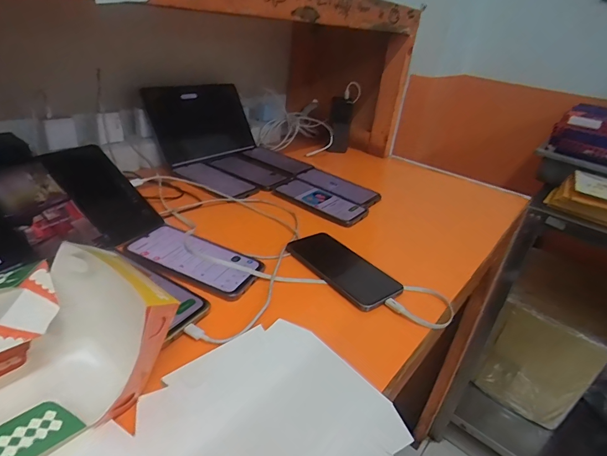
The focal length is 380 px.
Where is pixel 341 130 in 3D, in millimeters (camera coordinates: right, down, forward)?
(93, -236, 905)

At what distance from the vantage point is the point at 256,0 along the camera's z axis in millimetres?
482

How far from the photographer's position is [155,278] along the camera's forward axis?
0.436m

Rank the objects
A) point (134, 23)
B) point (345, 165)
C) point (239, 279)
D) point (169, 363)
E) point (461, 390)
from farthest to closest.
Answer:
point (461, 390), point (345, 165), point (134, 23), point (239, 279), point (169, 363)

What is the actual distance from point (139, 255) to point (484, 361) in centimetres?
106.0

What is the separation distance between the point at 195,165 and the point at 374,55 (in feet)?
1.636

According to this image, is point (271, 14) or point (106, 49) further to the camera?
point (106, 49)

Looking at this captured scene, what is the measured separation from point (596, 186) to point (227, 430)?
0.837 m

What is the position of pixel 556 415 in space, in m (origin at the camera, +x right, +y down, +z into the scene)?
(0.708, 0.522, 1.048)

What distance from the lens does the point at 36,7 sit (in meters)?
0.630

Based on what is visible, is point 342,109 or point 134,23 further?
point 342,109

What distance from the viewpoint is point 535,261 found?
1227mm

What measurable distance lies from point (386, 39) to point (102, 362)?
2.689ft

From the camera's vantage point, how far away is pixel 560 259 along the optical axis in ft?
3.800

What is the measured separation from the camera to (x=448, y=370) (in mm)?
1093

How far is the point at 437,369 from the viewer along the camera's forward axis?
1102 millimetres

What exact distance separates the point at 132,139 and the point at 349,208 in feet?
1.435

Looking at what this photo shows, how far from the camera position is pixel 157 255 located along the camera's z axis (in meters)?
0.468

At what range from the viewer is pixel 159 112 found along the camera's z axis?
2.366 feet

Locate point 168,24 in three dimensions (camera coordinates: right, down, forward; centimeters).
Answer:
(-27.4, -41.1, 76.0)

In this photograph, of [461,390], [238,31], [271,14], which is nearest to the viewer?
[271,14]

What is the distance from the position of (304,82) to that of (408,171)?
38.6 centimetres

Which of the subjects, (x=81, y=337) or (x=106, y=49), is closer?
(x=81, y=337)
